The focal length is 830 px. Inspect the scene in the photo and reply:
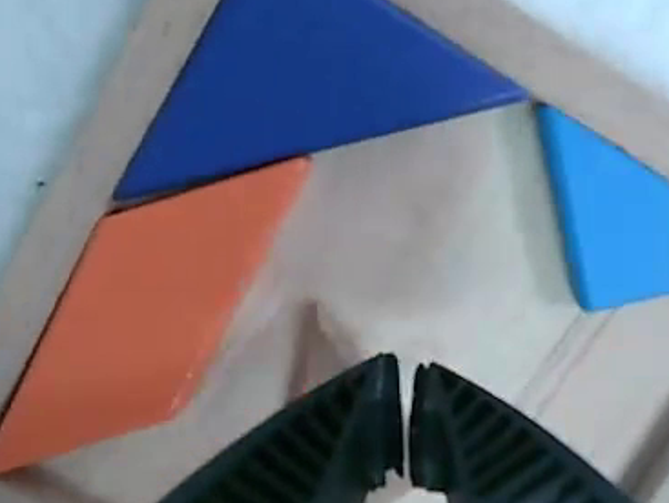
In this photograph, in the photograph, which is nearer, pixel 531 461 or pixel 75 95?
pixel 531 461

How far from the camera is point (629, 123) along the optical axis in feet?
0.43

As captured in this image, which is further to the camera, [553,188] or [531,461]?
[553,188]

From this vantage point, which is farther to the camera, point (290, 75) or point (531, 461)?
point (290, 75)

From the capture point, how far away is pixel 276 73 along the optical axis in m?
0.14

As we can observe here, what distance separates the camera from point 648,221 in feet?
0.43

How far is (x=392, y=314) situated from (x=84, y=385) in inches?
2.12

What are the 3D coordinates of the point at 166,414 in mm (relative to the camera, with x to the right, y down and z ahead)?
(-29, 28, 146)

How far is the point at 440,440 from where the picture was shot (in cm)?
11.1

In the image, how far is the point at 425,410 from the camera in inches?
4.54

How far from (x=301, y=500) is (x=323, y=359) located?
52 millimetres

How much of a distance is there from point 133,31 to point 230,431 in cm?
7.1

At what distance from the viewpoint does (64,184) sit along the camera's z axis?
144mm

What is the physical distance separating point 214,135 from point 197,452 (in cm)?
5.8

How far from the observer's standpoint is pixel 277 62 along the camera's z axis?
136 millimetres

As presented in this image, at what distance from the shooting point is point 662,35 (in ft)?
0.46

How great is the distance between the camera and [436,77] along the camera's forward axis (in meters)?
0.13

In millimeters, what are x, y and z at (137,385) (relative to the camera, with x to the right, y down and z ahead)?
(-33, 23, 145)

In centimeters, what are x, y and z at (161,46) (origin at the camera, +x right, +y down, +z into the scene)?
(-2.8, -3.4, 13.9)

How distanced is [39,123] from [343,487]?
8.6 centimetres

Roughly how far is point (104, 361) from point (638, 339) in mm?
93
